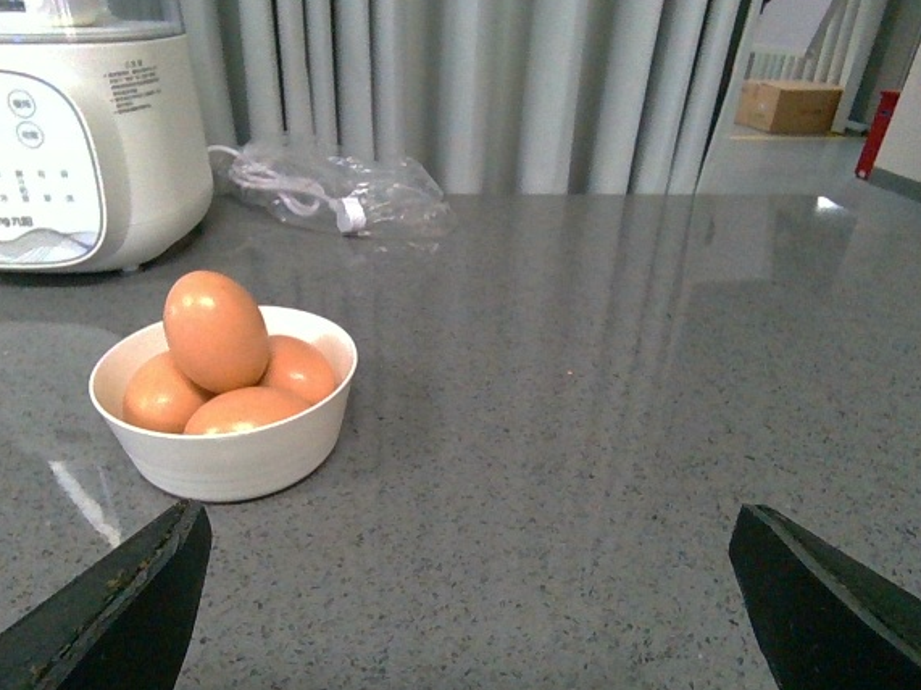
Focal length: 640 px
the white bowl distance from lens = 25.8 cm
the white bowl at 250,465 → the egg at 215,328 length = 5.9 cm
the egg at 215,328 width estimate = 4.1 cm
